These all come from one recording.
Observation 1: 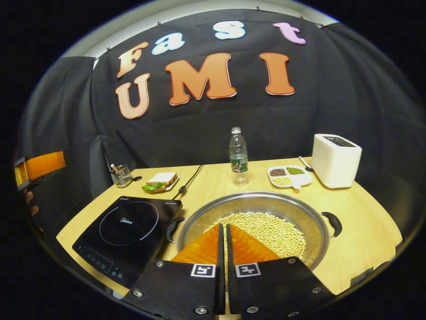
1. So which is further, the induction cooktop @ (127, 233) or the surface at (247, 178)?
the surface at (247, 178)
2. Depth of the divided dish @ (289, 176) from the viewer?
approximately 47.0 centimetres
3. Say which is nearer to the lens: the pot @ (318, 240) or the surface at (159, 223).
the pot @ (318, 240)
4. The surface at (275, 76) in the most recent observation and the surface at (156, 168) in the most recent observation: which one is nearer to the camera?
the surface at (275, 76) in the most recent observation
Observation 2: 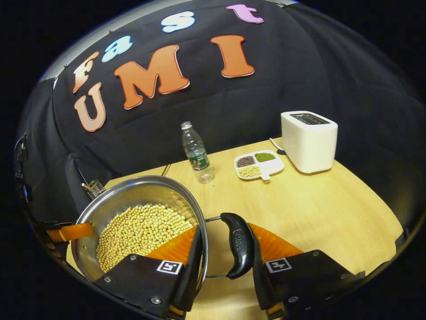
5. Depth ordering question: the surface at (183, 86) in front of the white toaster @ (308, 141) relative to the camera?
no
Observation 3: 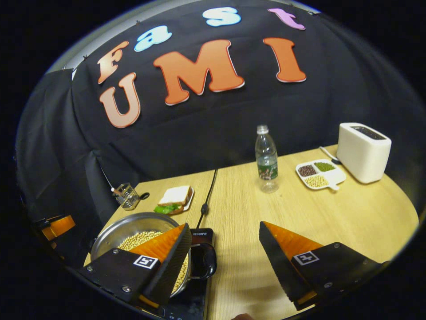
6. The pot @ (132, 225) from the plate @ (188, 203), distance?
approximately 21.1 centimetres
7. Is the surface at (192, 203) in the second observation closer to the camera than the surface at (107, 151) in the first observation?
yes
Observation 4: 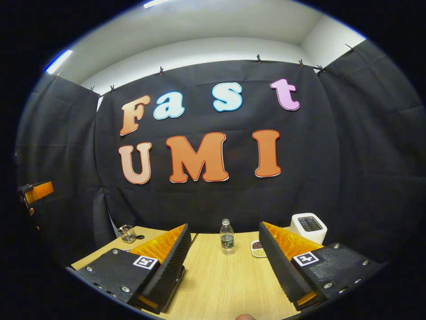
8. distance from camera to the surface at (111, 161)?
approximately 91.6 centimetres
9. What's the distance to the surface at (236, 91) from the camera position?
approximately 79.4 centimetres
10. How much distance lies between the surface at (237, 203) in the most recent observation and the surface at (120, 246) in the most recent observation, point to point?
approximately 77.2 centimetres
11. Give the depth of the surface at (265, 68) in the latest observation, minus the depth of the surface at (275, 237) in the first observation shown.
53.7 centimetres
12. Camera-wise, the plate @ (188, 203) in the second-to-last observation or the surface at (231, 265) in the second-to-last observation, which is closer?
the surface at (231, 265) in the second-to-last observation
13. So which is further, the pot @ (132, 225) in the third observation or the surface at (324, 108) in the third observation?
the surface at (324, 108) in the third observation
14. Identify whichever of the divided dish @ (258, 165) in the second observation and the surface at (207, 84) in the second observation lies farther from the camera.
the surface at (207, 84) in the second observation
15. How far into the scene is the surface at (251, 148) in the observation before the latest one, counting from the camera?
approximately 65.7 centimetres
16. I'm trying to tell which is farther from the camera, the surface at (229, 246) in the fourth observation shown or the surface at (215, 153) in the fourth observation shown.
the surface at (215, 153) in the fourth observation shown
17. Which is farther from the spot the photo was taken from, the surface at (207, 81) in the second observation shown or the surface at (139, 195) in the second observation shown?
the surface at (207, 81) in the second observation shown
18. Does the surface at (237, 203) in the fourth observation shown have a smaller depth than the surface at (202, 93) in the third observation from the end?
no
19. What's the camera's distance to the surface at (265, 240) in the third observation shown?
approximately 11.5 centimetres
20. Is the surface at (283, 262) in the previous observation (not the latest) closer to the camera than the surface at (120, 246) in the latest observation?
yes
